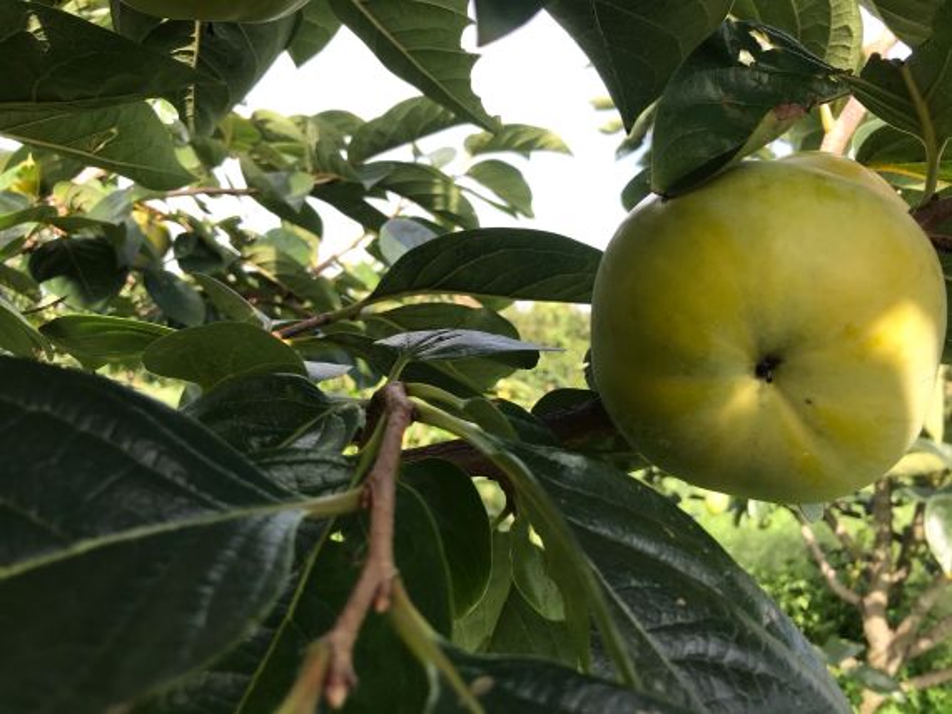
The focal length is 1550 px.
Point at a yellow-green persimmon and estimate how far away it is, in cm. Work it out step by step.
Location: (772, 328)
Endpoints: (598, 385), (939, 275)
Size in pixels = √((939 − 598)² + (385 − 275)²) = 358 px
Real size ≈ 8.1 cm
Depth = focal length × real size / size in pixels = 1550 × 8.1 / 358 = 35.1 cm
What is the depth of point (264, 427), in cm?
38.3
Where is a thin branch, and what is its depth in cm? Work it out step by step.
Location: (557, 423)
Endpoints: (408, 460), (608, 418)
Size in pixels = √((608 − 408)² + (460 − 418)²) = 204 px
Real size ≈ 5.5 cm
Depth = focal length × real size / size in pixels = 1550 × 5.5 / 204 = 41.8 cm
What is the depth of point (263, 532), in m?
0.282
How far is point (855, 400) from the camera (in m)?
0.352
